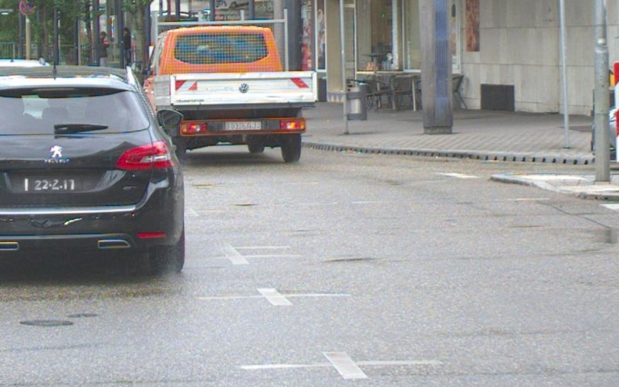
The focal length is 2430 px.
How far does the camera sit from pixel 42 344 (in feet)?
43.8

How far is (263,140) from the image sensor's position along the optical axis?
34.2m

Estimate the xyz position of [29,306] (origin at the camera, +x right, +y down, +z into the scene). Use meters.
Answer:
(-1.80, 0.72, 15.59)

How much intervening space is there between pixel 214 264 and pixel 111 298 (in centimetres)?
211

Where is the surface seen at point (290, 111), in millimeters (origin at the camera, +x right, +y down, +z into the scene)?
(-265, -1141, 34252)

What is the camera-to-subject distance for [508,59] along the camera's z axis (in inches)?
1898

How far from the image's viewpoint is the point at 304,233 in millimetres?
20977

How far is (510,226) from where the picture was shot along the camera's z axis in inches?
844

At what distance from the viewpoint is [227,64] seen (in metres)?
34.6

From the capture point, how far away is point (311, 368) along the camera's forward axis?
12321 millimetres

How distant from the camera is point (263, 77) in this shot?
107 feet

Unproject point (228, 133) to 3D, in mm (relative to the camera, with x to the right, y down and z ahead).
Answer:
(-1080, -790, 32666)

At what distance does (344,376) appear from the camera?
1200 centimetres
